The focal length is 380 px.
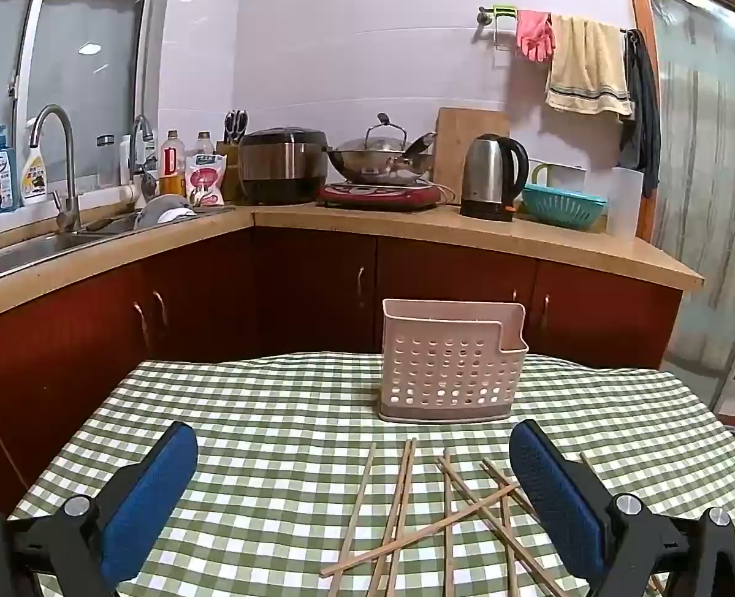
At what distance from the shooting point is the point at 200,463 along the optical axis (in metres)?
0.370

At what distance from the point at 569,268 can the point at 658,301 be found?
23.4 centimetres

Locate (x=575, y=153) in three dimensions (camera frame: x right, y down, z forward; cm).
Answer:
(71.4, -50.5, 108.8)

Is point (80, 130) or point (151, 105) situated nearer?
point (80, 130)

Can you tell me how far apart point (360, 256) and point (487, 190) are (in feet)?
1.239

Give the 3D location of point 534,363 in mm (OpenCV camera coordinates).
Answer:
(300, 112, 625)

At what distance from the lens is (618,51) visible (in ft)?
2.747

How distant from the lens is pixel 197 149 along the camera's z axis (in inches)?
44.68

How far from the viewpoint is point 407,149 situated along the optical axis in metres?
0.879

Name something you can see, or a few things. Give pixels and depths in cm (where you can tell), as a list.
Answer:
- sink (36, 254)
- wooden chopsticks (403, 531): 30.4 cm
- pink perforated utensil holder (450, 362): 43.4 cm
- kitchen counter (415, 224): 81.2 cm

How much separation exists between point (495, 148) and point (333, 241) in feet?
1.601

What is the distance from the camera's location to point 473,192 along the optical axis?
3.120ft

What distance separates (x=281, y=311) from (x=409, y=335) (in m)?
0.679

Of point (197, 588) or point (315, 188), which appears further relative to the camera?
point (315, 188)

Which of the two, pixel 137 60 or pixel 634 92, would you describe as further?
pixel 137 60

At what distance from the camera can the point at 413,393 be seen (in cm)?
45.2

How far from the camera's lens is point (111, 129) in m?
1.130

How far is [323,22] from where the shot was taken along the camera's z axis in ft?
4.097
